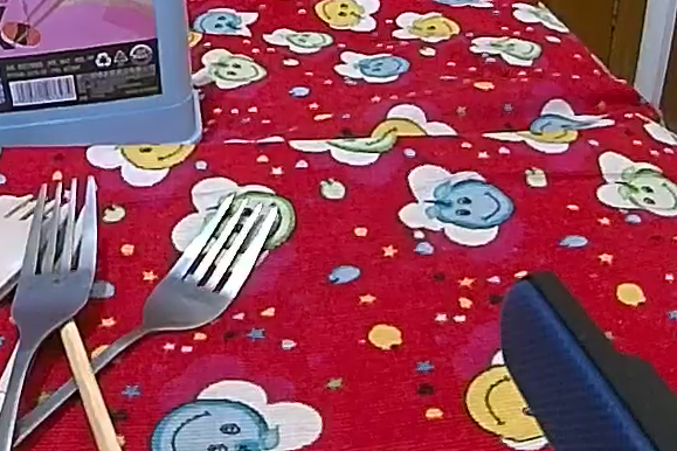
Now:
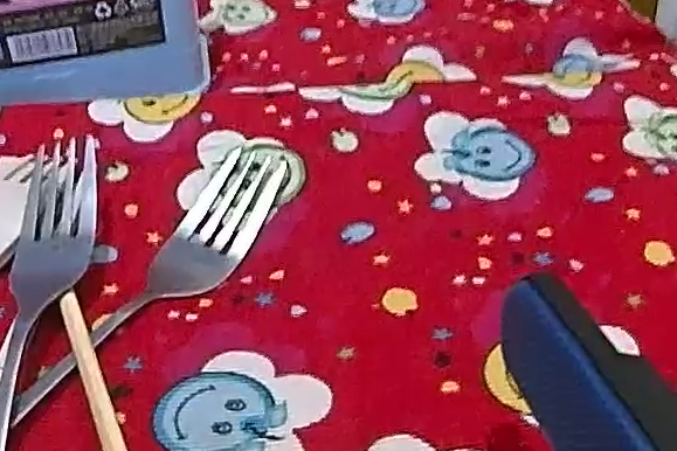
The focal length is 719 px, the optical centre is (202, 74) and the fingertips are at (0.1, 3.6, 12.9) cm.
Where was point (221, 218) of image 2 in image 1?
[214, 259]
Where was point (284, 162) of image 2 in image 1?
[275, 209]
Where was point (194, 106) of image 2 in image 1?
[189, 155]
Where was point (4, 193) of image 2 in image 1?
[4, 229]
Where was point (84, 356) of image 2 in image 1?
[85, 380]
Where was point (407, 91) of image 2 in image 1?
[392, 145]
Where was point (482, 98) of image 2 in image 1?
[463, 153]
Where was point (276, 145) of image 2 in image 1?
[267, 192]
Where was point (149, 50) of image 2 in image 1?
[144, 101]
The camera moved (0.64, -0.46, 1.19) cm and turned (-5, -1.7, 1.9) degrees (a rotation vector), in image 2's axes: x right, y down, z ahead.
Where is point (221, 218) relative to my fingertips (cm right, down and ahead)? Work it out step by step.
In image 1: (214, 259)
Lens distortion: too large to triangulate
Depth by eye: about 20.8 cm
Right of the camera = (x - centre x) * depth / focal length = (221 - 202) * 20.8 / 719 = 0.5 cm
Down from the camera = (y - centre y) * depth / focal length = (218 - 74) * 20.8 / 719 = 4.2 cm
From the fingertips = (right, down, depth) - fingertips = (0.5, 4.2, 20.8) - (0.1, 3.6, 12.9) = (0.4, 0.6, 7.9) cm
Is that point where the fingertips would close? no
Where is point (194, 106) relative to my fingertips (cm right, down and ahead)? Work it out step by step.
In image 1: (189, 155)
Lens distortion: small
With the camera's turn undone = (189, 155) rotated by (5, 1.7, -1.9) degrees = (212, 92)
Shift in x = 212 - 194 = 18 px
Pixels from centre = 212 - 202 = 10 px
Depth = (focal length * move right - pixels from centre * move ahead) / shift = (719 * 0.64 - 10 * 1.19) / 18 = (460.16 - 11.9) / 18 = 448.26 / 18 = 24.9 cm
Right of the camera = (x - centre x) * depth / focal length = (194 - 202) * 24.9 / 719 = -0.3 cm
Down from the camera = (y - centre y) * depth / focal length = (106 - 74) * 24.9 / 719 = 1.1 cm
From the fingertips = (right, down, depth) - fingertips = (-0.3, 1.1, 24.9) - (0.1, 3.6, 12.9) = (-0.4, -2.5, 12.0) cm
Is that point where the fingertips would close? no
